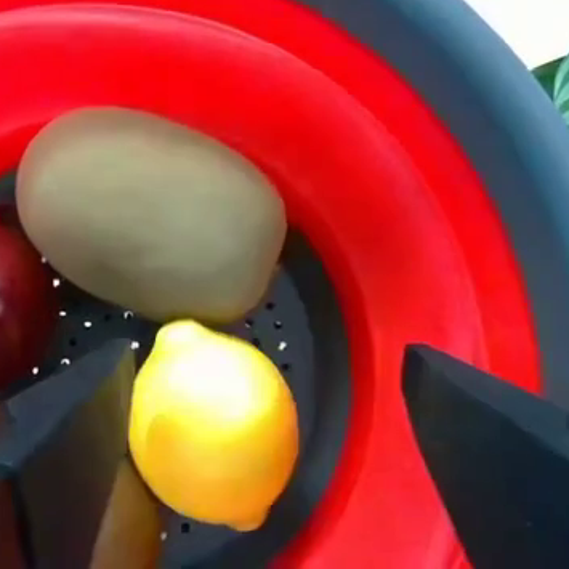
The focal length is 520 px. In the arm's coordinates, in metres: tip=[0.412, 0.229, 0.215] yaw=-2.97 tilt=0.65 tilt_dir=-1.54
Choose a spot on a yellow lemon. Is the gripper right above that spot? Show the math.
Yellow lemon: pixel (212, 423)
Where the gripper would land: (262, 381)
Error right in the image ≈ -0.012 m
Error up in the image ≈ -0.009 m
Image right, in the arm's axes = (cos(yaw), sin(yaw)) = (cos(-2.97), sin(-2.97)) = (-0.985, -0.171)
Image up, in the arm's axes = (-sin(yaw), cos(yaw)) = (0.171, -0.985)
Move = error right · image right + error up · image up = -0.012 · (-0.985, -0.171) + (-0.009) · (0.171, -0.985) = (0.010, 0.011) m
Goal = tip + move = (0.412, 0.229) + (0.010, 0.011) = (0.422, 0.240) m
Distance to move = √(0.010² + 0.011²) = 0.015 m
Lined up (within 0.02 m)? 0.015 < 0.02, so yes
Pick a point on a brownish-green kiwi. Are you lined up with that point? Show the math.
Brownish-green kiwi: pixel (151, 212)
Where the gripper would land: (262, 381)
Error right in the image ≈ -0.026 m
Error up in the image ≈ 0.037 m
Image right, in the arm's axes = (cos(yaw), sin(yaw)) = (cos(-2.97), sin(-2.97)) = (-0.985, -0.171)
Image up, in the arm's axes = (-sin(yaw), cos(yaw)) = (0.171, -0.985)
Move = error right · image right + error up · image up = -0.026 · (-0.985, -0.171) + 0.037 · (0.171, -0.985) = (0.032, -0.032) m
Goal = tip + move = (0.412, 0.229) + (0.032, -0.032) = (0.444, 0.197) m
Distance to move = √(0.032² + (-0.032)²) = 0.045 m
Lined up (within 0.02 m)? 0.045 ≥ 0.02, so no
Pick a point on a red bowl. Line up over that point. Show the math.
Red bowl: pixel (380, 233)
Where the gripper would land: (262, 381)
Error right in the image ≈ 0.030 m
Error up in the image ≈ 0.036 m
Image right, in the arm's axes = (cos(yaw), sin(yaw)) = (cos(-2.97), sin(-2.97)) = (-0.985, -0.171)
Image up, in the arm's axes = (-sin(yaw), cos(yaw)) = (0.171, -0.985)
Move = error right · image right + error up · image up = 0.030 · (-0.985, -0.171) + 0.036 · (0.171, -0.985) = (-0.023, -0.041) m
Goal = tip + move = (0.412, 0.229) + (-0.023, -0.041) = (0.389, 0.188) m
Distance to move = √((-0.023)² + (-0.041)²) = 0.047 m
Lined up already (within 0.02 m)? 0.047 ≥ 0.02, so no
